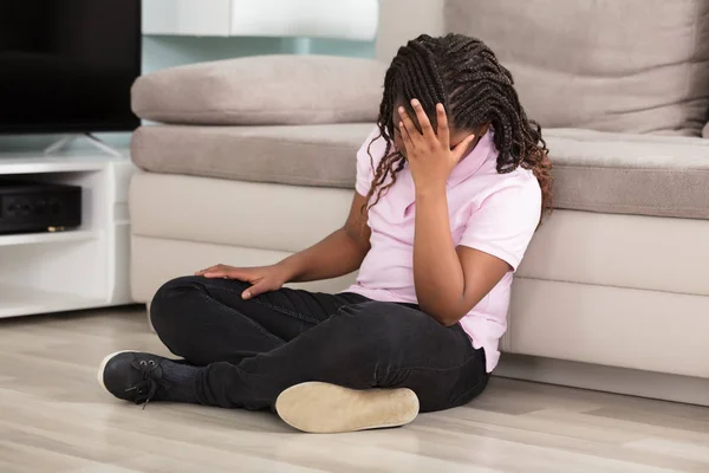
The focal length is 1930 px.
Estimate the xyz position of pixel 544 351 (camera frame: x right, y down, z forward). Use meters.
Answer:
(0.30, 0.18, 3.10)

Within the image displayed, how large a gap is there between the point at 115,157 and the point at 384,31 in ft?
2.48

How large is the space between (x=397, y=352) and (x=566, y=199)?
53 cm

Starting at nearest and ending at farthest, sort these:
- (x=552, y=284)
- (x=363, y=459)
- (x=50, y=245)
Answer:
(x=363, y=459) < (x=552, y=284) < (x=50, y=245)

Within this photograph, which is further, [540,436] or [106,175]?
[106,175]

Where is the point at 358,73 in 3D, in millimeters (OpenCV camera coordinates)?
(9, -346, 4118)

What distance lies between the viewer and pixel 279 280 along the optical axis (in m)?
3.02

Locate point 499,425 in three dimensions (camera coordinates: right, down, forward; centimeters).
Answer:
(21, 27, 280)

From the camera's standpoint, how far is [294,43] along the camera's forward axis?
561cm

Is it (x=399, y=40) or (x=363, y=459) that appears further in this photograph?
(x=399, y=40)

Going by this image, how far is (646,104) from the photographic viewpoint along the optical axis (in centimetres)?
392

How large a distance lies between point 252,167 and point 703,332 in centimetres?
105

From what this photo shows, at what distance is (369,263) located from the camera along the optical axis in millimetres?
2994

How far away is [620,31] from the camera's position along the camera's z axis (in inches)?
154

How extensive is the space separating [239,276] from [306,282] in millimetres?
284

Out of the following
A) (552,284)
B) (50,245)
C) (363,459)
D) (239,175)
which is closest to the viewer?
(363,459)

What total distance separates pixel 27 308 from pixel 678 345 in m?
1.61

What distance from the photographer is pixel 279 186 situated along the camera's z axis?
141 inches

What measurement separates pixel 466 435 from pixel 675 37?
146 centimetres

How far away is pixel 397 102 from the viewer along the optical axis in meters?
2.74

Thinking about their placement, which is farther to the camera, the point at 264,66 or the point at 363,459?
the point at 264,66

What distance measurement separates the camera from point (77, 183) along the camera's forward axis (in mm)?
4219

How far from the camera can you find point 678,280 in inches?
114
